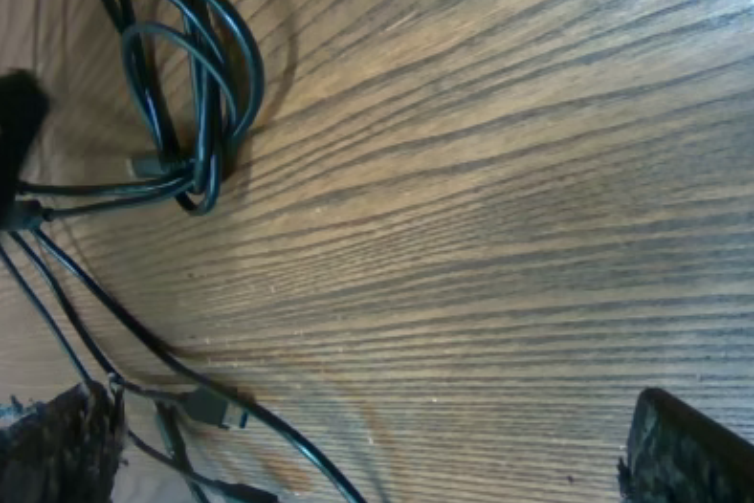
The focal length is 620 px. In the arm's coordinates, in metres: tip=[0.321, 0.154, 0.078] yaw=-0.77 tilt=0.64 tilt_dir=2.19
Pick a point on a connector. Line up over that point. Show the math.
Connector: pixel (251, 500)
Spot straight below the gripper: (585, 238)
Error right in the image: about -0.146 m
Error up in the image: about -0.173 m
Image right, in the arm's axes = (cos(yaw), sin(yaw)) = (cos(-0.77), sin(-0.77)) = (0.718, -0.696)
Image up, in the arm's axes = (-sin(yaw), cos(yaw)) = (0.696, 0.718)
Move = error right * image right + error up * image up = -0.146 * (0.718, -0.696) + (-0.173) * (0.696, 0.718) = (-0.225, -0.023) m
New position = tip + move = (0.321, 0.154) + (-0.225, -0.023) = (0.096, 0.131) m
Distance to move = sqrt((-0.225)^2 + (-0.023)^2) = 0.226 m
Already lined up (within 0.02 m)? 0.226 >= 0.02, so no
